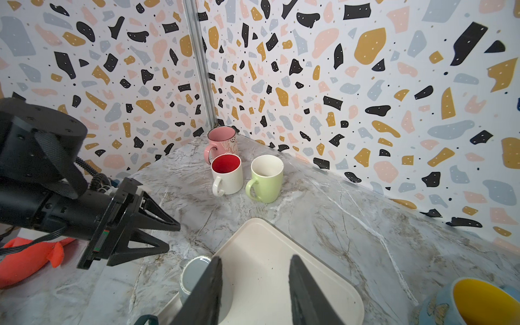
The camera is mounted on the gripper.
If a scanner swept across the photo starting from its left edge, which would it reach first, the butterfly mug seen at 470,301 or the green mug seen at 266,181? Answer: The green mug
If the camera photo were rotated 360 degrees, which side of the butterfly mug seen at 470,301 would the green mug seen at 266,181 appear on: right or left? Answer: Left
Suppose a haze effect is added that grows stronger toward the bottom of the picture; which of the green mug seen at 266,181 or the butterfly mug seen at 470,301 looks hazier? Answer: The butterfly mug
